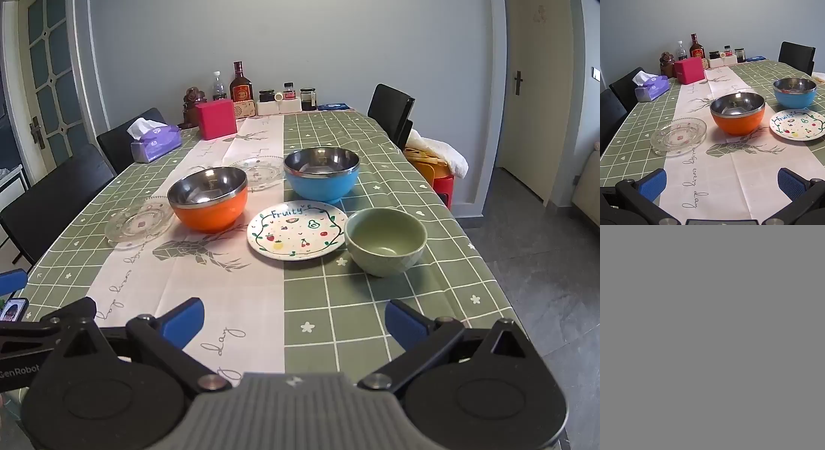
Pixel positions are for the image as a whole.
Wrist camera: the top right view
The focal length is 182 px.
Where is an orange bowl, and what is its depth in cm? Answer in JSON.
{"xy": [738, 117], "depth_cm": 37.3}
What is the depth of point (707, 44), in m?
1.199
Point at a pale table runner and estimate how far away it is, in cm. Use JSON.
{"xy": [721, 178], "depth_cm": 31.9}
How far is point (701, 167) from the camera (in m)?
0.353
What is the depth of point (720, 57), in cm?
116.8
